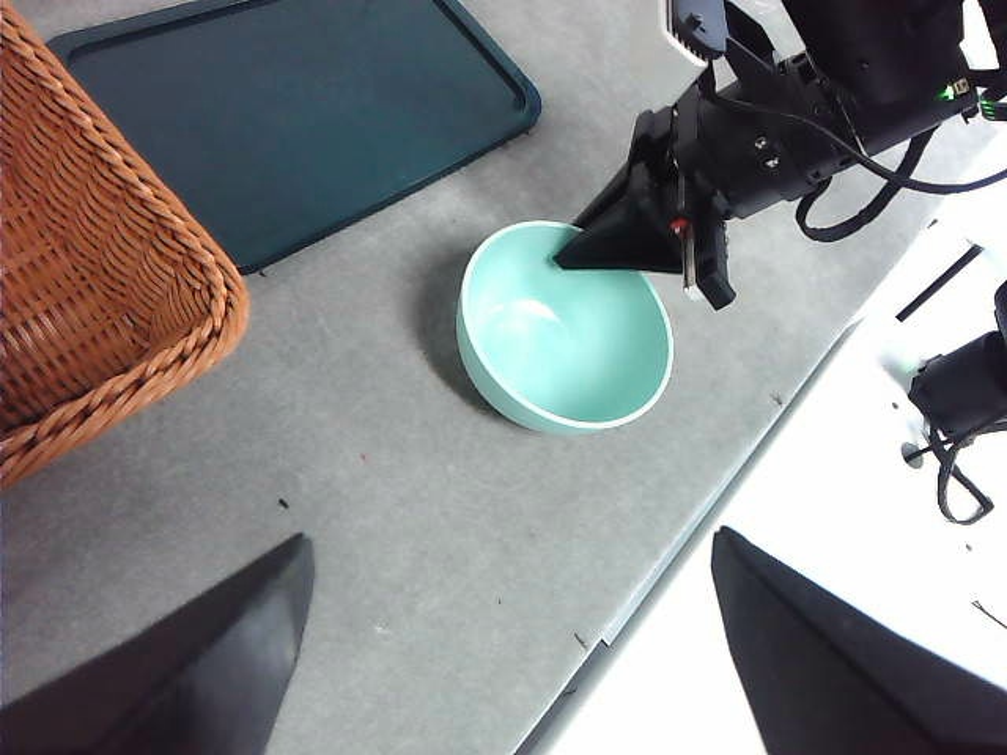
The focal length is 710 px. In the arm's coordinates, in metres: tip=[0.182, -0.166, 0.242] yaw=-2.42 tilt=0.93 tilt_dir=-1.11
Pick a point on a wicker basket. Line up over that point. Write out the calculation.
Wicker basket: pixel (123, 302)
Where the gripper would land: (350, 697)
Offset right in the picture ≈ -0.122 m
Offset up in the picture ≈ 0.158 m
Picture right, in the arm's axes = (cos(yaw), sin(yaw)) = (cos(-2.42), sin(-2.42)) = (-0.751, -0.661)
Picture up, in the arm's axes = (-sin(yaw), cos(yaw)) = (0.661, -0.751)
Move = offset right × picture right + offset up × picture up = -0.122 × (-0.751, -0.661) + 0.158 × (0.661, -0.751) = (0.196, -0.038) m
Goal = tip + move = (0.182, -0.166) + (0.196, -0.038) = (0.378, -0.204) m
Distance to move = √(0.196² + (-0.038)²) = 0.200 m
Lined up to begin with (within 0.02 m)? 0.200 ≥ 0.02, so no
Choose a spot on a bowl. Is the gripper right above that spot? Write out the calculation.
Bowl: pixel (568, 349)
Where the gripper would land: (350, 697)
Offset right in the picture ≈ 0.106 m
Offset up in the picture ≈ 0.190 m
Picture right, in the arm's axes = (cos(yaw), sin(yaw)) = (cos(-2.42), sin(-2.42)) = (-0.751, -0.661)
Picture up, in the arm's axes = (-sin(yaw), cos(yaw)) = (0.661, -0.751)
Move = offset right × picture right + offset up × picture up = 0.106 × (-0.751, -0.661) + 0.190 × (0.661, -0.751) = (0.046, -0.213) m
Goal = tip + move = (0.182, -0.166) + (0.046, -0.213) = (0.228, -0.379) m
Distance to move = √(0.046² + (-0.213)²) = 0.218 m
Lined up (within 0.02 m)? 0.218 ≥ 0.02, so no
